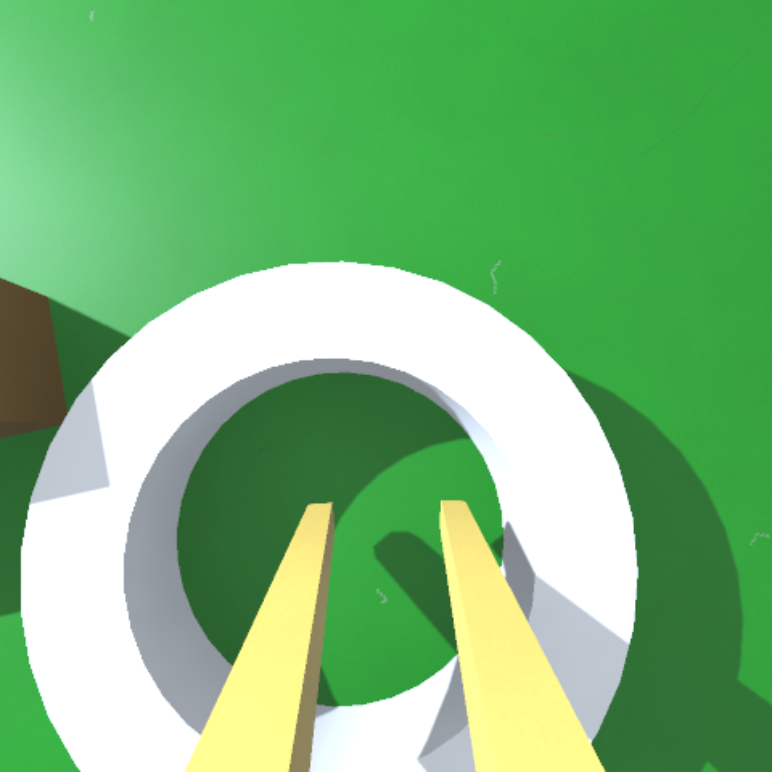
Q: fingertip offset to the roll of tape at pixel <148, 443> in gripper frame? Answer in a sentence.
Answer: Head 4.5 cm to the left, 2.0 cm up and 0.4 cm back.
What do the fingertips have to move, sideways, up/down and forward/back, to reach the spot at pixel <430, 221>? Answer in a sentence.
Answer: Travel 1.1 cm to the right, 5.5 cm up and 4.3 cm forward.
How much reach is still needed along the approach axis to get level with the spot at pixel <767, 478>? Tell me briefly.
Answer: Close to 1.2 cm.
how far left or right do the fingers have to go to be in line with the spot at pixel <767, 478>
Tell me briefly.
Answer: 9.0 cm to the right, approximately.
